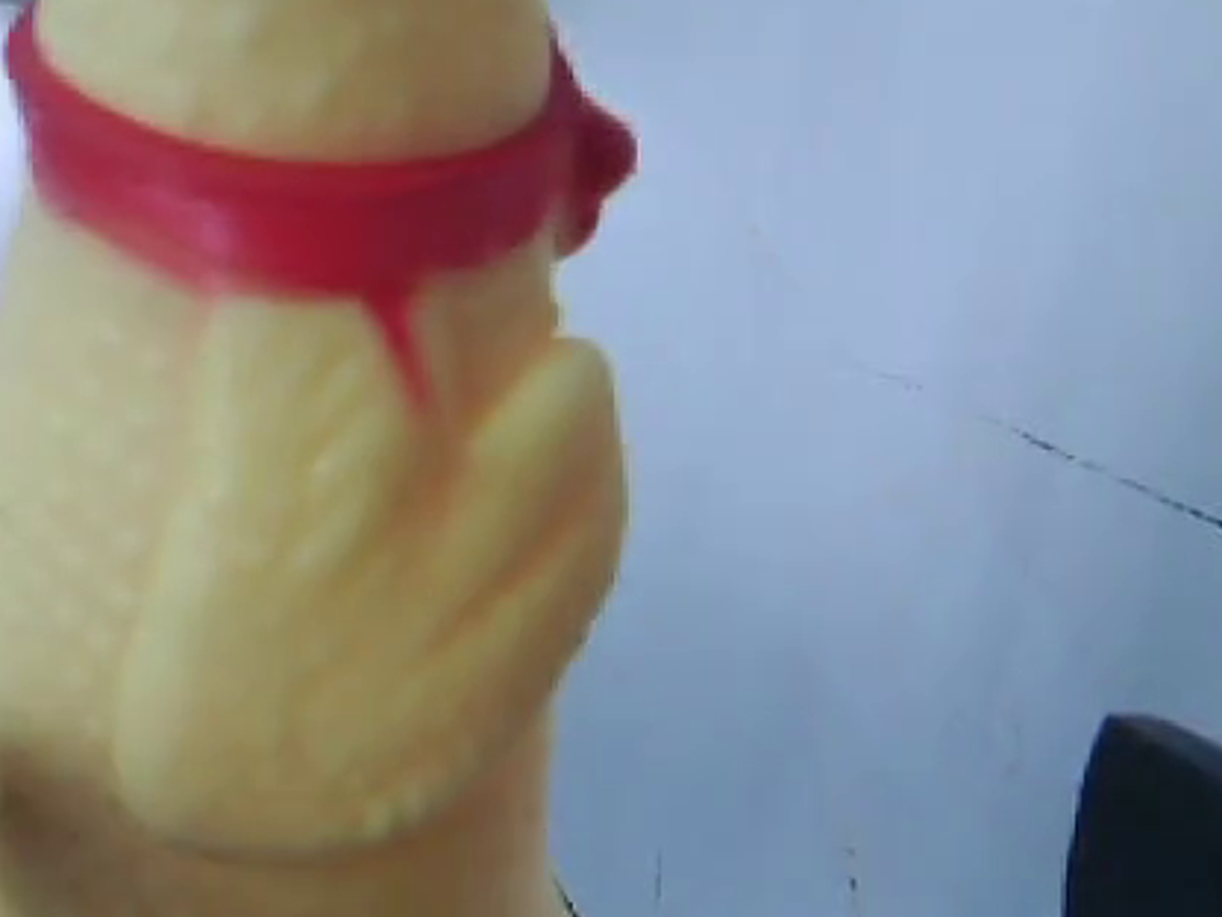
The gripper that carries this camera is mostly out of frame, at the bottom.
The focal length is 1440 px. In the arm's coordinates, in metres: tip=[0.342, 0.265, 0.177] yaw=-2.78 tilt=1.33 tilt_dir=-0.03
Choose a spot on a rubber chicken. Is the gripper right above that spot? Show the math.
Rubber chicken: pixel (254, 583)
Spot straight below the gripper: right of the image
Error right in the image: about 0.019 m (as if seen from straight overhead; perspective puts the point's pixel left of the landing spot)
Error up in the image: about 0.026 m
Image right, in the arm's axes = (cos(yaw), sin(yaw)) = (cos(-2.78), sin(-2.78)) = (-0.935, -0.354)
Image up, in the arm's axes = (-sin(yaw), cos(yaw)) = (0.354, -0.935)
Move = error right * image right + error up * image up = 0.019 * (-0.935, -0.354) + 0.026 * (0.354, -0.935) = (-0.009, -0.031) m
Goal = tip + move = (0.342, 0.265) + (-0.009, -0.031) = (0.333, 0.234) m
Length of the move = sqrt((-0.009)^2 + (-0.031)^2) = 0.032 m
Lined up (within 0.02 m)? 0.032 >= 0.02, so no
